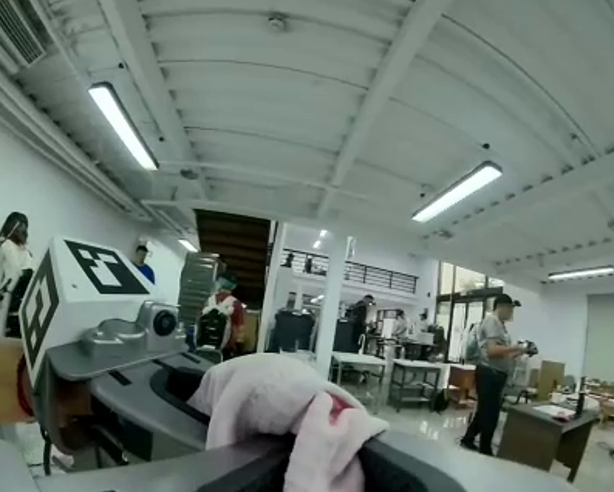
Need depth of the surface at <322, 166> from the camera. Reply in plain English. 274 cm or so.
Need depth of the surface at <491, 177> from the camera. Reply in plain English. 167 cm or so.
Need depth of the surface at <398, 282> from the camera. Reply in plain English. 439 cm or so.
Need depth of the surface at <356, 341> from the camera. Reply in plain English. 355 cm or so.
Need depth of the surface at <498, 271> from the camera. Reply in plain English. 371 cm or so.
